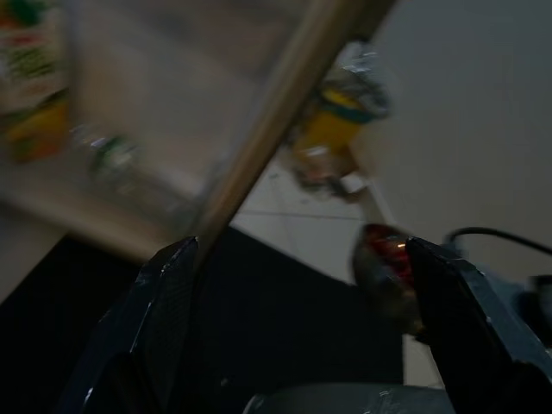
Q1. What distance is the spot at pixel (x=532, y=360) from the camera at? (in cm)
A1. The spot at pixel (x=532, y=360) lies at roughly 6.3 centimetres from the camera.

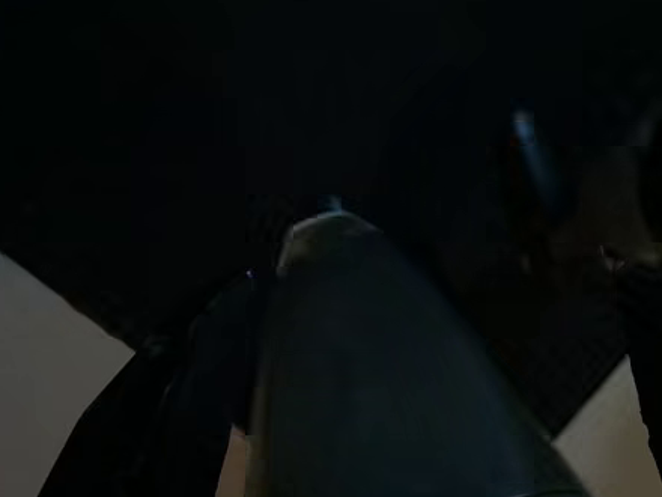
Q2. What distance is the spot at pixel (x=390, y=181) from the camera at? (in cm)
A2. The spot at pixel (x=390, y=181) lies at roughly 58.2 centimetres from the camera.

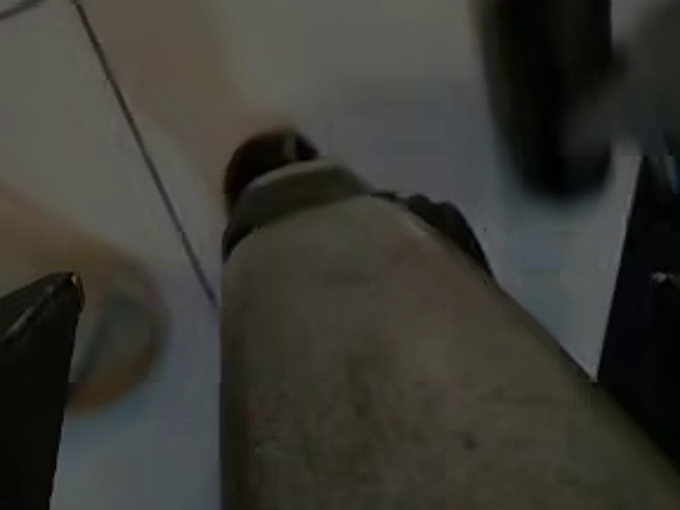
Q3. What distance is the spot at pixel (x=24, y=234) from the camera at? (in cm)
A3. The spot at pixel (x=24, y=234) lies at roughly 59.1 centimetres from the camera.

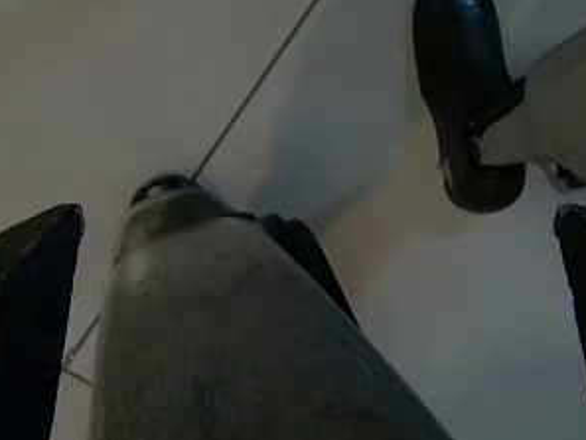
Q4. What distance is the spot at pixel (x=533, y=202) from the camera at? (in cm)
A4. The spot at pixel (x=533, y=202) lies at roughly 70.0 centimetres from the camera.

